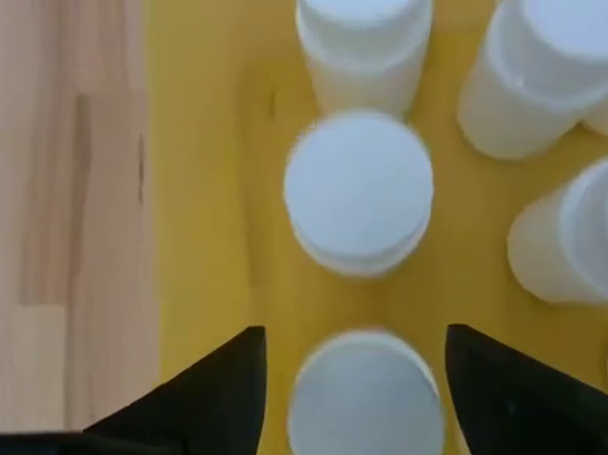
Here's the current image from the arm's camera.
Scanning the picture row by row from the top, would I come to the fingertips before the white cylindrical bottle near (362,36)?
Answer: No.
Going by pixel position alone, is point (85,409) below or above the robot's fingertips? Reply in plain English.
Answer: In the image, point (85,409) is below the robot's fingertips.
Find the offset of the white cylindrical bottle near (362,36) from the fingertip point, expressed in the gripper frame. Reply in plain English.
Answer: Estimate: 0.1 centimeters to the right, 6.9 centimeters up and 3.5 centimeters forward.
